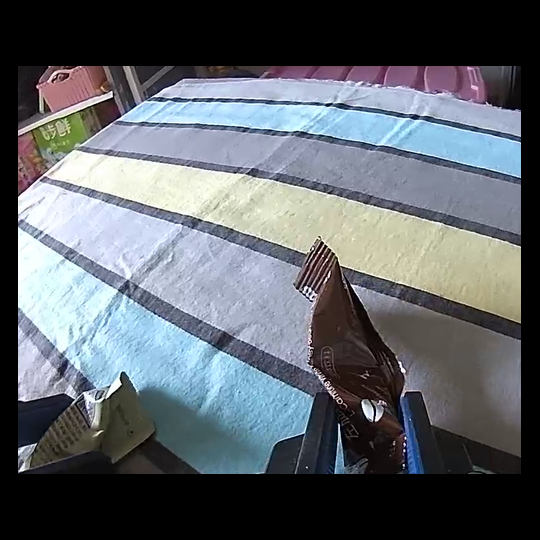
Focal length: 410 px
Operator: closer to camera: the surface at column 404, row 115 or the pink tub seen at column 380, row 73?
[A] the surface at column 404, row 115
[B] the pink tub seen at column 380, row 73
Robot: A
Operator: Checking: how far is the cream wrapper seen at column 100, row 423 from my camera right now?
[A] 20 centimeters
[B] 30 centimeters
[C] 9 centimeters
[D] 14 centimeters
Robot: D
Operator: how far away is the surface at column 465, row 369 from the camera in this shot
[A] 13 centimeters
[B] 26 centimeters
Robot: A
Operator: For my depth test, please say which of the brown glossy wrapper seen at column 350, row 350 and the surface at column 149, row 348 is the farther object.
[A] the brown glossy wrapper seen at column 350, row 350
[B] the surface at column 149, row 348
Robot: B
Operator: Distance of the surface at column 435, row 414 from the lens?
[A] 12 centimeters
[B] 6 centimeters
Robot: A
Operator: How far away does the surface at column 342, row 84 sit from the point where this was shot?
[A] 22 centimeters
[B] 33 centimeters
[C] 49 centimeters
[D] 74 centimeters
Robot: B
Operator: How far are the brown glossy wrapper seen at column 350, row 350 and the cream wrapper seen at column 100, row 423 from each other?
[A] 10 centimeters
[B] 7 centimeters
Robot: A
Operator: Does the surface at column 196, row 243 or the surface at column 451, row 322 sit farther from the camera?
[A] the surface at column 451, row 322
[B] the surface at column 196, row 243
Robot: B
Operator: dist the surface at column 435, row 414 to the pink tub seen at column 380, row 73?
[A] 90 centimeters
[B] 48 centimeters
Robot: A
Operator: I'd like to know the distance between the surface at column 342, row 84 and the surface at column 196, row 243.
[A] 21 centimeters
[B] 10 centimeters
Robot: A
